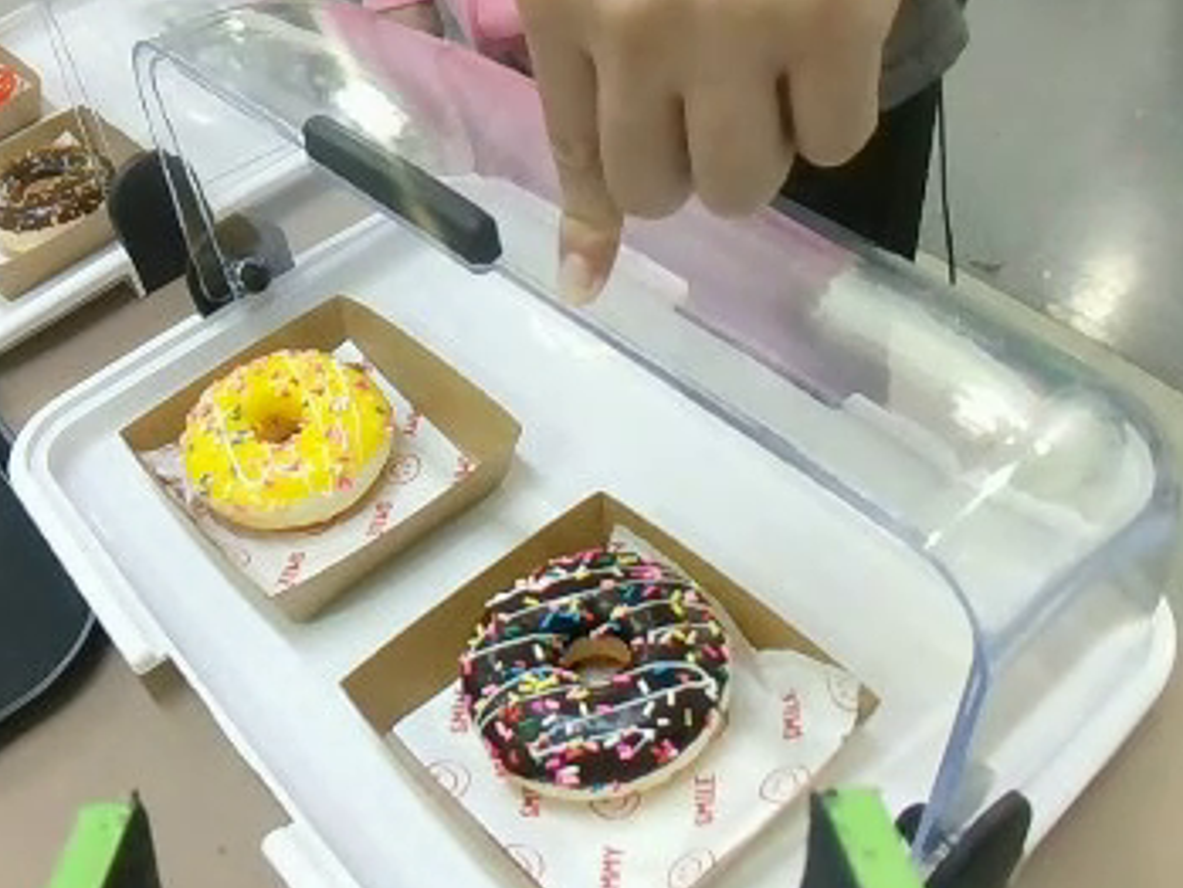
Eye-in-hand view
<question>5 cm of clearance, enough for the yellow donut @ x=289, y=435? (yes/no)</question>
<answer>no</answer>
